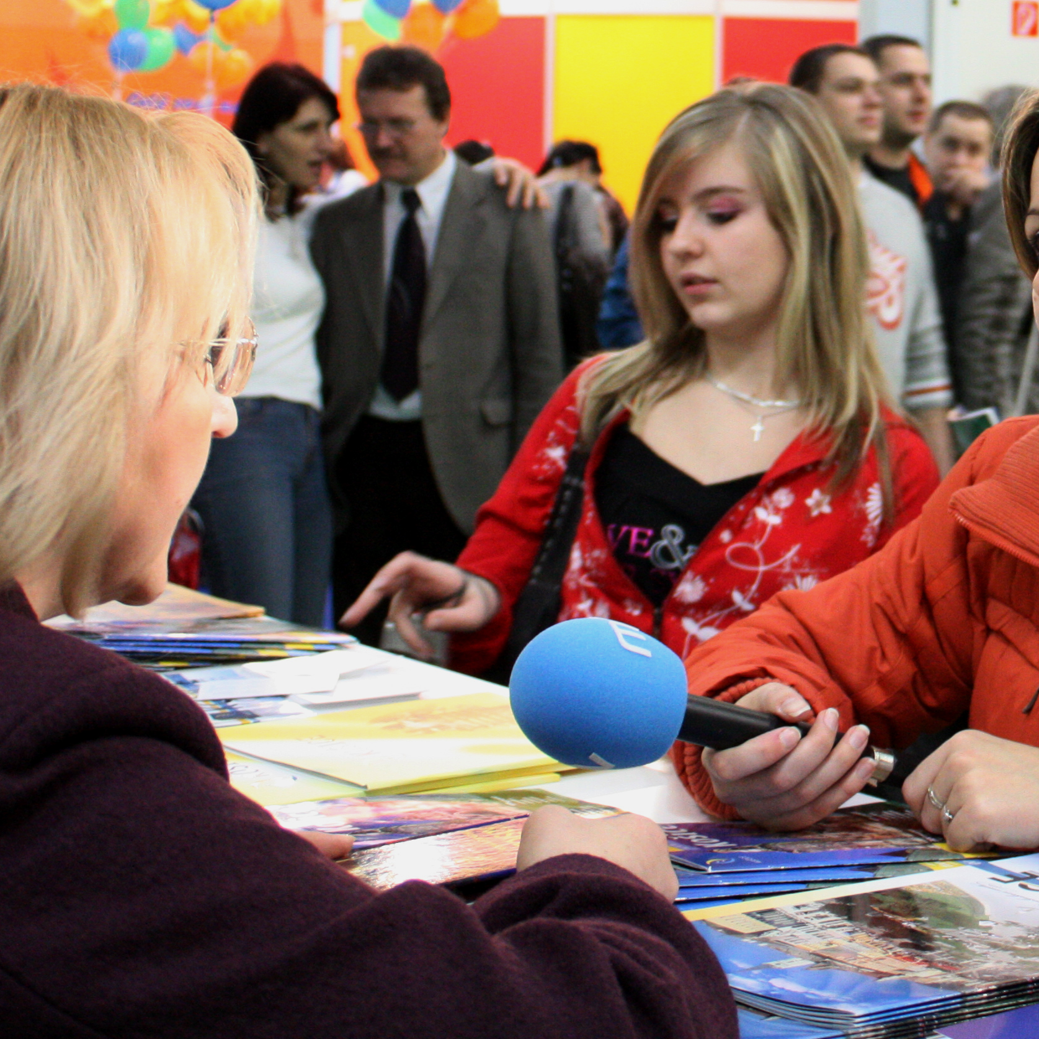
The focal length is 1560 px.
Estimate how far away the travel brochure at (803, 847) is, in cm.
128.7
